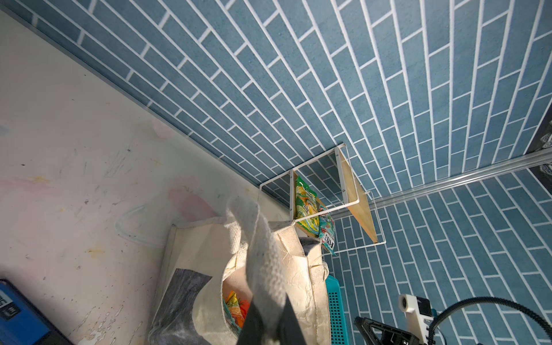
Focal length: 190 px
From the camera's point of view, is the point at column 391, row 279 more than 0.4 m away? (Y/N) Y
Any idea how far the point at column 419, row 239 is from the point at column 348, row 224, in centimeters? Around 29 cm
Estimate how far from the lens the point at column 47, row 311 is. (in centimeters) Around 28 cm
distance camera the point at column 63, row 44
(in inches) Around 16 in
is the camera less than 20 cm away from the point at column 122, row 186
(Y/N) N
